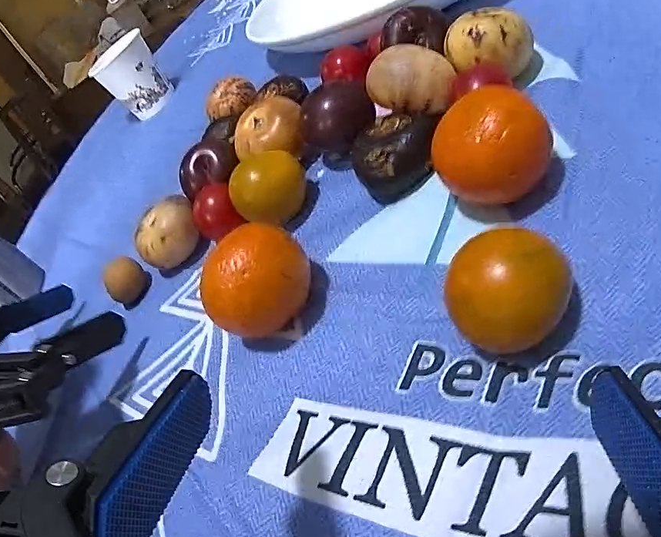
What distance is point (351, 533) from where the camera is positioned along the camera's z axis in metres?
0.13

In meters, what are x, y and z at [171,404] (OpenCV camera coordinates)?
(-0.035, 0.029, 0.097)

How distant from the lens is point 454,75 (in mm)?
202

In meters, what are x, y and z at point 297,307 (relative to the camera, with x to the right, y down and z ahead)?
(-0.013, 0.015, 0.188)

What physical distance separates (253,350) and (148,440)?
118 mm

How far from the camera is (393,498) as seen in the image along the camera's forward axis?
13.2 centimetres

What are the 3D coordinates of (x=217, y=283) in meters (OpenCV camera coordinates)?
(-0.043, 0.006, 0.179)

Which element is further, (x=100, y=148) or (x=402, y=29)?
(x=100, y=148)

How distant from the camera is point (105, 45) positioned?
1.38 meters

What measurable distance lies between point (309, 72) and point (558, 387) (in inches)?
11.06

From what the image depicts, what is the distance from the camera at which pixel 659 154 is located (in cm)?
14.6

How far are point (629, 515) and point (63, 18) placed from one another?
2155 millimetres

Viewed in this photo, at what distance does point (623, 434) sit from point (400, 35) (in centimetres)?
21.9

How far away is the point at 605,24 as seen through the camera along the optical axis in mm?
200

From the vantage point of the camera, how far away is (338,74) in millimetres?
260

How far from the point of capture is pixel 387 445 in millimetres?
143

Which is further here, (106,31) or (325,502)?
(106,31)

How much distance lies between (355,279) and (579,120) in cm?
11.9

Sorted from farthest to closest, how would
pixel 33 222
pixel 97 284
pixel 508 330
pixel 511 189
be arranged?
pixel 33 222
pixel 97 284
pixel 511 189
pixel 508 330

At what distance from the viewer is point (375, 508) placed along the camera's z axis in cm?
13.3

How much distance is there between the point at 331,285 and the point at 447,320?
0.06 meters

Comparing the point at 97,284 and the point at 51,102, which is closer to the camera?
the point at 97,284

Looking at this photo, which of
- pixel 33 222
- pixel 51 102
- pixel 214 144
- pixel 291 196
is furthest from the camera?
pixel 51 102
